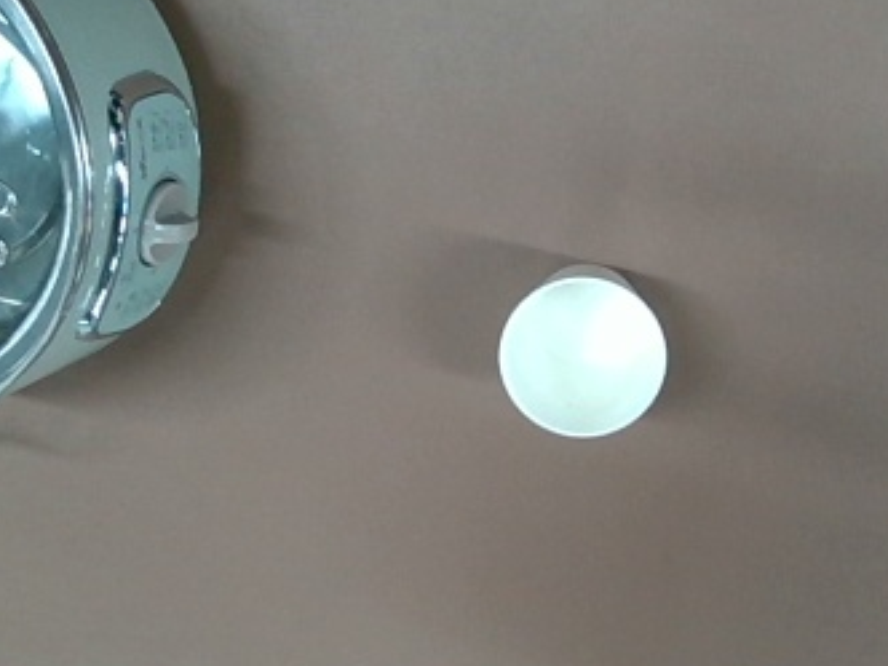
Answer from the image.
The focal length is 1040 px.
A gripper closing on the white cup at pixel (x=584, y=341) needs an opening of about 7.5 cm.
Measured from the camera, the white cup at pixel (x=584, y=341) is 48.2 cm away.
